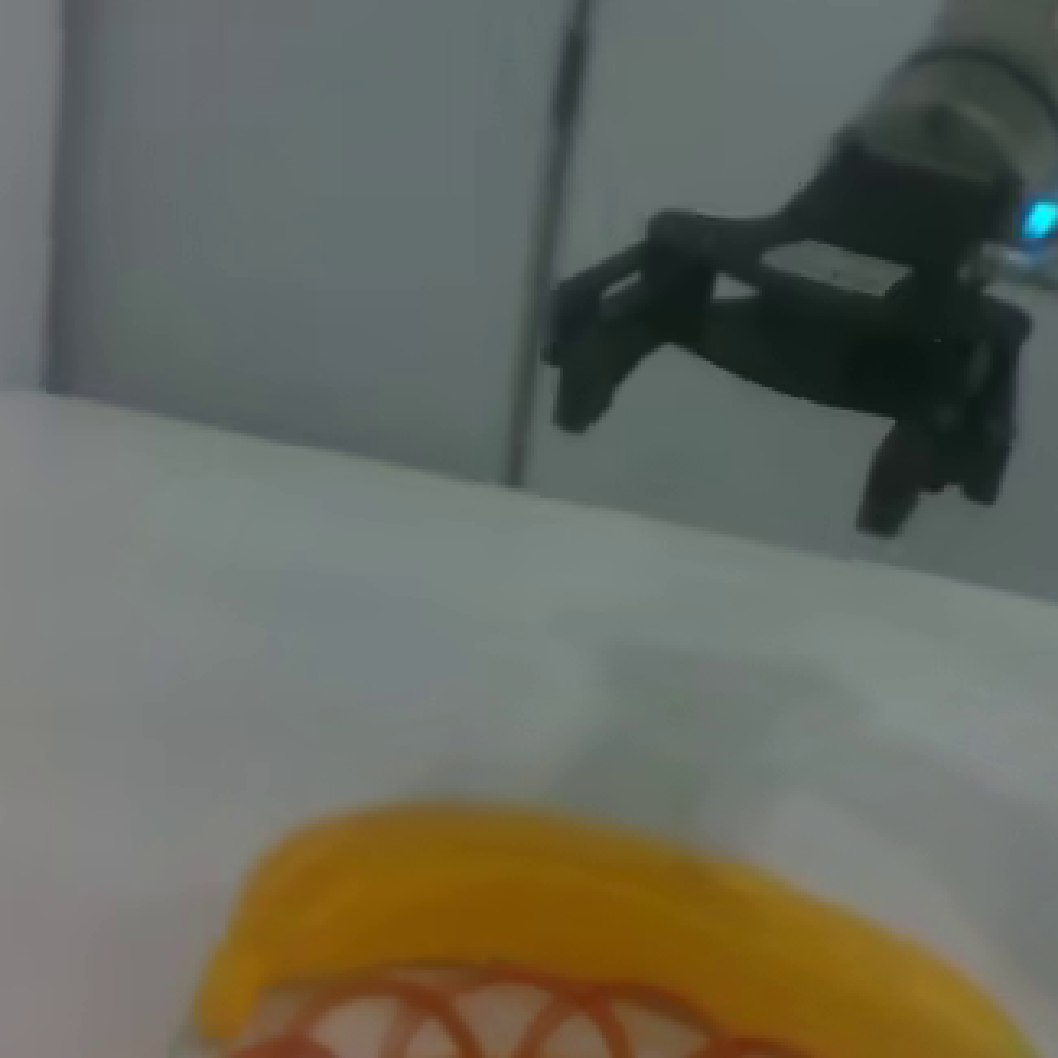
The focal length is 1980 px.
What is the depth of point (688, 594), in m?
0.778
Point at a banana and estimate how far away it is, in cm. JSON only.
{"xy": [620, 913], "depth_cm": 46.9}
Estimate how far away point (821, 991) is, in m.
0.450
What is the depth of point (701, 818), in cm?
57.9
